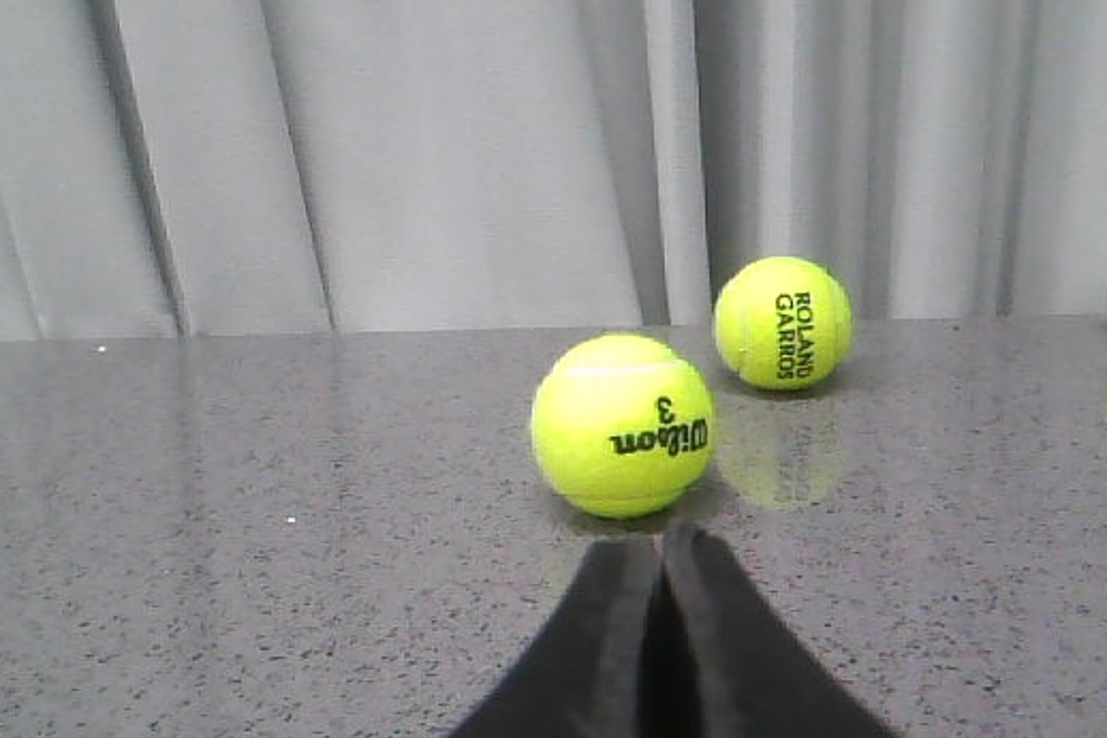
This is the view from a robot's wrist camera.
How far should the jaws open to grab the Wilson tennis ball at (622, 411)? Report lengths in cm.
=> 6.6 centimetres.
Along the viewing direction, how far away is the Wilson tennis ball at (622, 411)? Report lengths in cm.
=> 36.3 centimetres.
